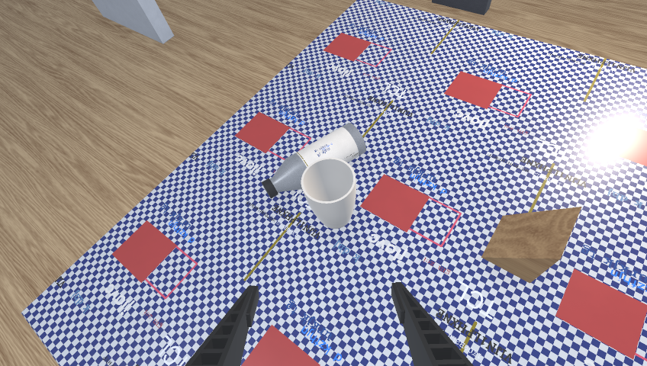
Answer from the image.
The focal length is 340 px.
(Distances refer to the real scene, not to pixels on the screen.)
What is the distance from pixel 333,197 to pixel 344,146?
roughly 3 inches

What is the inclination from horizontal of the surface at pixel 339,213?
roughly 86 degrees

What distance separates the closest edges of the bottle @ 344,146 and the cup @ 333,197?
roughly 1 inch

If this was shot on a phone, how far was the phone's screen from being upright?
roughly 56 degrees

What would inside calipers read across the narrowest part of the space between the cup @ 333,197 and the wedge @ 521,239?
roughly 7 inches

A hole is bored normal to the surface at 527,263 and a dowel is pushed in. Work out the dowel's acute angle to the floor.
roughly 0 degrees

